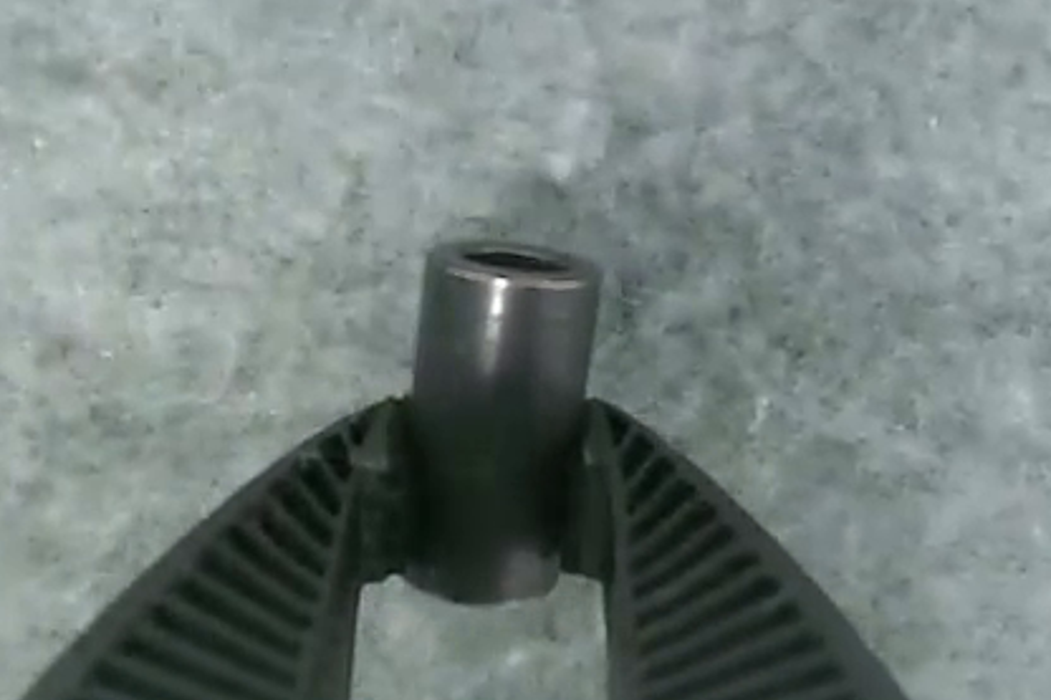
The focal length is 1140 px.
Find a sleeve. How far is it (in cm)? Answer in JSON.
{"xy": [504, 367], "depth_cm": 12.0}
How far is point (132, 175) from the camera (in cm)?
14.6
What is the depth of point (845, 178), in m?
0.15
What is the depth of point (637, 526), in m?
0.11
